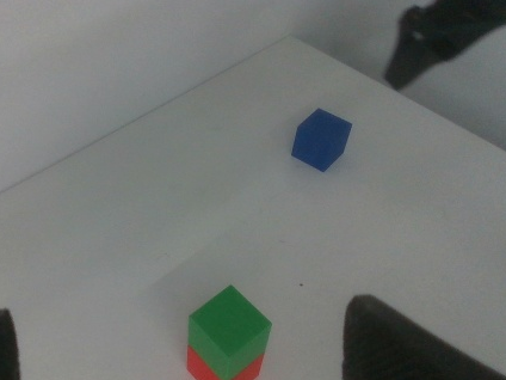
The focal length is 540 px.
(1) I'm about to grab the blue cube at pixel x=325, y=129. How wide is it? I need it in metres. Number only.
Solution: 0.065
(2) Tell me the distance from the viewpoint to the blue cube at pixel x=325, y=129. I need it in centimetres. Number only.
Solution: 69.0
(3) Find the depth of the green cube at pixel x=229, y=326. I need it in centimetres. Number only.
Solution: 43.7
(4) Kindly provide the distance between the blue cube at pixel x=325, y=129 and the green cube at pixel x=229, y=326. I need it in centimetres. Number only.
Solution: 35.3
